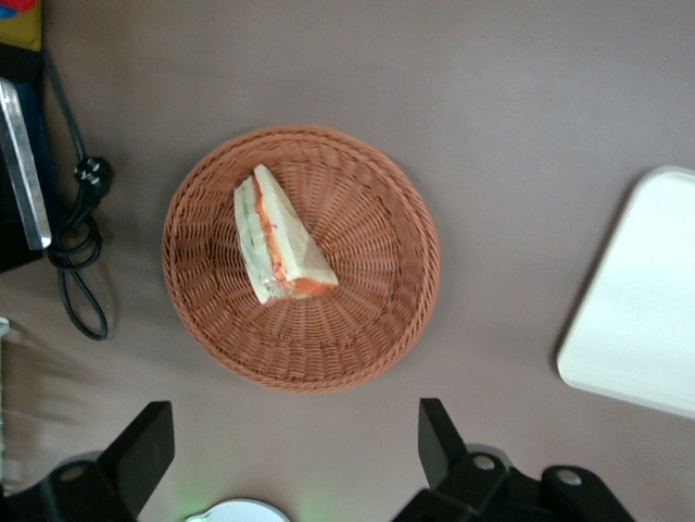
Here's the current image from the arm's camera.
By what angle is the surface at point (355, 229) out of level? 3°
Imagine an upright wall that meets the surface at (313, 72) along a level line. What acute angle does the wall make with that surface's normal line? 0°
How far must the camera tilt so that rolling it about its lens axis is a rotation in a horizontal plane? 18°
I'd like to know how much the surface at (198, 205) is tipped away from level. 56°
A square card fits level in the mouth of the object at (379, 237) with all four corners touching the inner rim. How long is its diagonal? 27 cm
